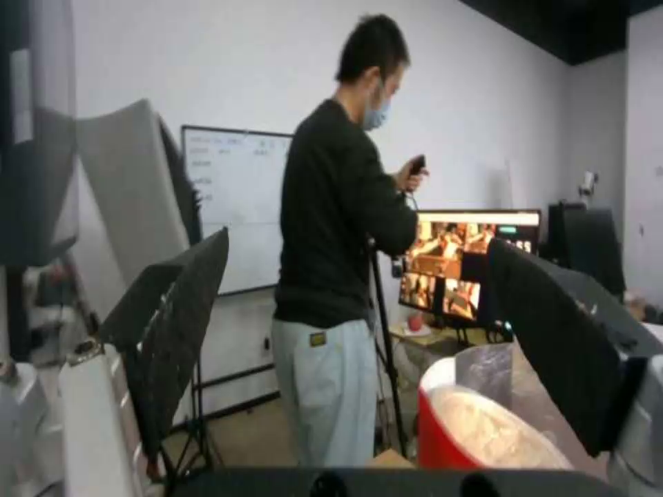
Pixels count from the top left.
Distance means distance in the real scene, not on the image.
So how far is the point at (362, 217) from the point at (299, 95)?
2.24 metres.
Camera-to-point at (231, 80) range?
2.73 metres.
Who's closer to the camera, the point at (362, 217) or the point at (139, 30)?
The point at (362, 217).
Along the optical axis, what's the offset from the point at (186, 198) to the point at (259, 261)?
1.41 metres.
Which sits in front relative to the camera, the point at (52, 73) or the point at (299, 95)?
The point at (52, 73).
